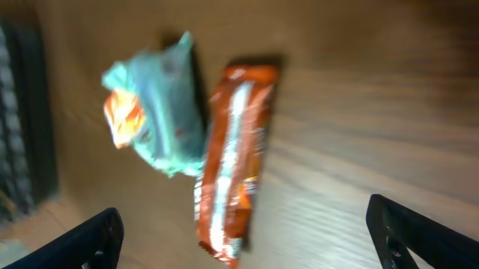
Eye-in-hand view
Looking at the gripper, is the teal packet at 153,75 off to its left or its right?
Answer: left
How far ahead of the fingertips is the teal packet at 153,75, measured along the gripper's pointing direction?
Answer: approximately 13 cm
